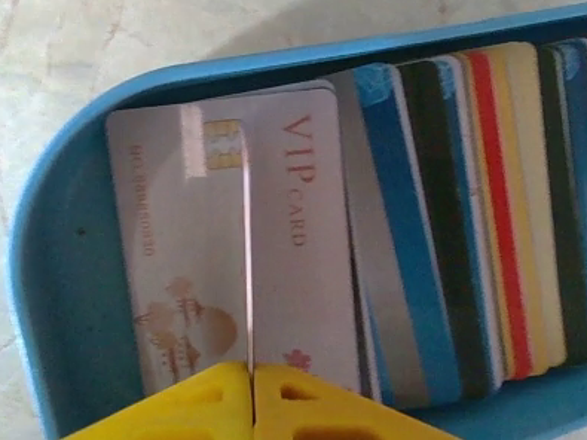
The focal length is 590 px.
1. Where, left or right, would the blue tray at (66, 260) be in a left-right mirrored copy of the picture?
right
2. If a crop mistakenly cut the part of the blue tray at (66, 260) out of the photo, which half was kept, left or right?
right
